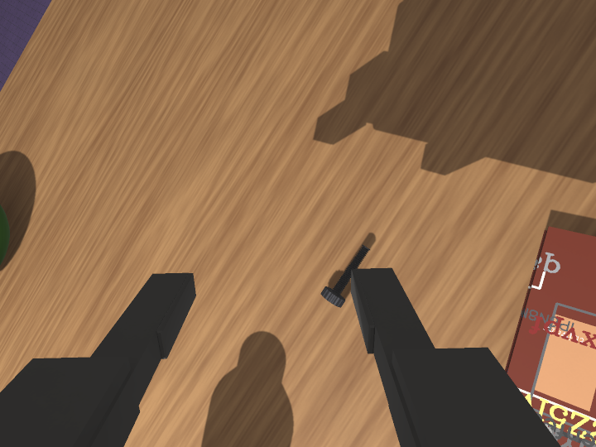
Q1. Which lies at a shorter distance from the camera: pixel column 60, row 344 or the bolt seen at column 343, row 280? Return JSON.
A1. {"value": "bolt seen at column 343, row 280"}

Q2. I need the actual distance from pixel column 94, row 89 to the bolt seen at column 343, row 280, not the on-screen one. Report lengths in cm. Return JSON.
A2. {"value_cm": 31.4}

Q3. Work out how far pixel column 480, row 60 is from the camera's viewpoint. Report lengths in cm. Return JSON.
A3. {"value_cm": 22.0}

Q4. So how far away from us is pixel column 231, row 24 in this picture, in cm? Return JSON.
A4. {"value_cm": 30.7}

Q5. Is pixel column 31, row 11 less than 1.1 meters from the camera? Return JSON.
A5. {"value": false}

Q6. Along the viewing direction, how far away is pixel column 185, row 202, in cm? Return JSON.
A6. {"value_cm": 29.0}

